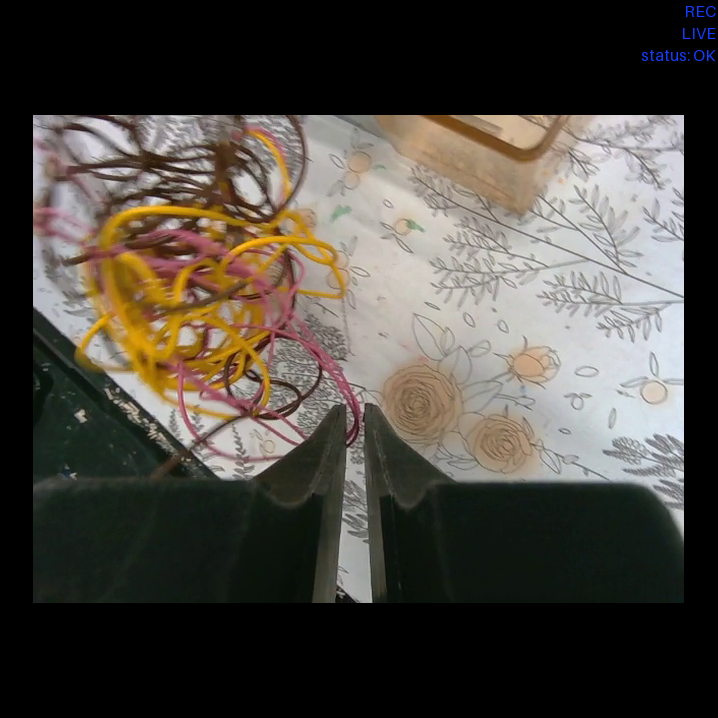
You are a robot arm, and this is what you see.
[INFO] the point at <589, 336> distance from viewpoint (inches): 7
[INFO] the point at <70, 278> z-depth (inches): 11
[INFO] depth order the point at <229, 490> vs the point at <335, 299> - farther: point at <335, 299>
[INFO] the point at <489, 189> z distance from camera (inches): 7
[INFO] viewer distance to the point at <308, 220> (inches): 9
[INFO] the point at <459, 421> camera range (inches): 7
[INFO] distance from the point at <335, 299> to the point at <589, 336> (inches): 5
